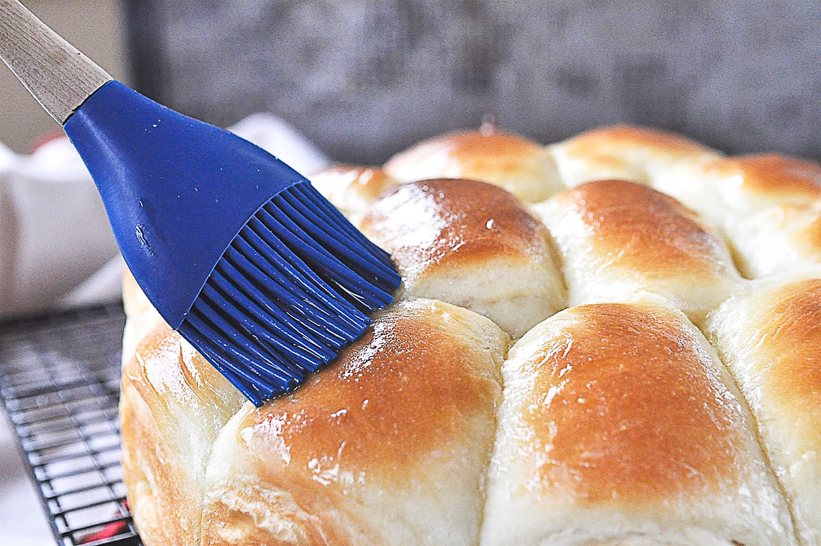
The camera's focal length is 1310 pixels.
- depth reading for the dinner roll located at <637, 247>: 29 cm
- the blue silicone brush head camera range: 27 cm
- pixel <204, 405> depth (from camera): 27 cm
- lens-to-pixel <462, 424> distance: 25 cm
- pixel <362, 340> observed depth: 27 cm
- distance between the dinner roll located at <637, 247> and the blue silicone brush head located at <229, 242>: 9 cm
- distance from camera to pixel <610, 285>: 29 cm
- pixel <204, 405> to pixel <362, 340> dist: 4 cm
